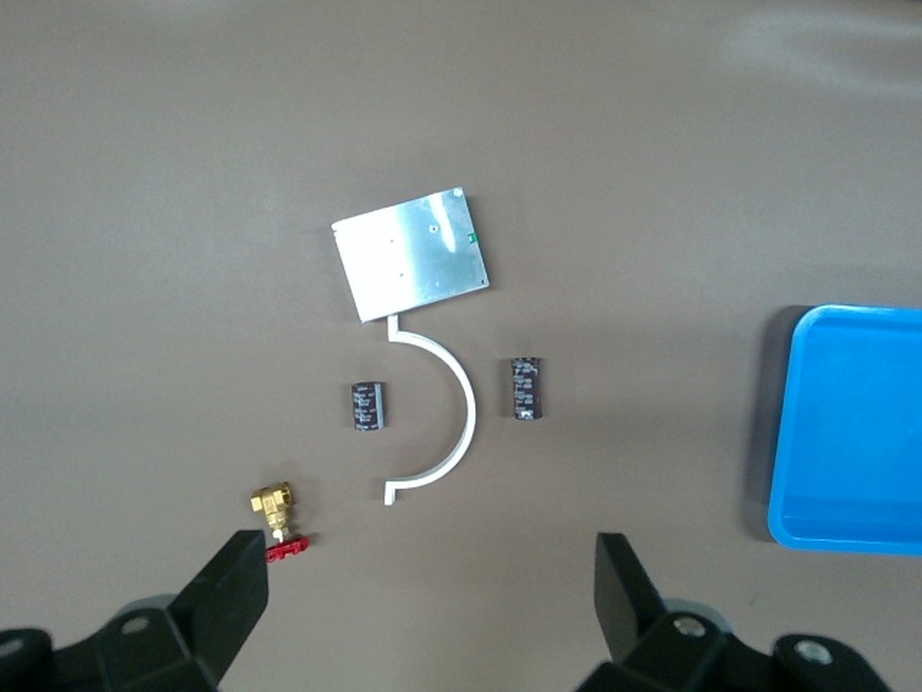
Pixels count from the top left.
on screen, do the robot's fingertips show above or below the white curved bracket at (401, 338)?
The robot's fingertips appear below the white curved bracket at (401, 338) in the picture.

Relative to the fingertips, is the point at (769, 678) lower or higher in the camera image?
In the camera image, the point at (769, 678) appears lower than the fingertips.

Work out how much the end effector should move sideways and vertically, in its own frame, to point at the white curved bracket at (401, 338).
To center the white curved bracket at (401, 338) on the tool axis, the gripper moves 5.5 cm to the left and 4.1 cm up.

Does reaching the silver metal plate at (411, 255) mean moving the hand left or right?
The silver metal plate at (411, 255) is positioned to the gripper's left.

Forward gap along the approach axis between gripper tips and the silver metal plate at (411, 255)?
In the gripper's forward direction, the gap from the tips to the silver metal plate at (411, 255) measures 38.5 cm.

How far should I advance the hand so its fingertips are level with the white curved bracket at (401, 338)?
For the fingertips to be even with the white curved bracket at (401, 338), the arm must advance 40.2 cm.

